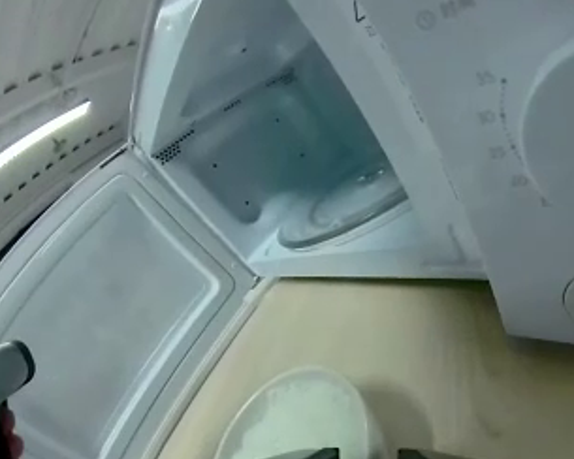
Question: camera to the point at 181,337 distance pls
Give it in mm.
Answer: 330 millimeters

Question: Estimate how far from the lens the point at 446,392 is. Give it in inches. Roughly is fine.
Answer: 5 inches

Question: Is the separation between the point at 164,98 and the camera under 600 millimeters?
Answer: yes

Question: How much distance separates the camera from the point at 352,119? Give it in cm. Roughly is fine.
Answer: 45 centimeters

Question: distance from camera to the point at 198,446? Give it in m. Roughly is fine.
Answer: 0.23 meters

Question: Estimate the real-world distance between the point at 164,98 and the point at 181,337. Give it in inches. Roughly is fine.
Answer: 10 inches

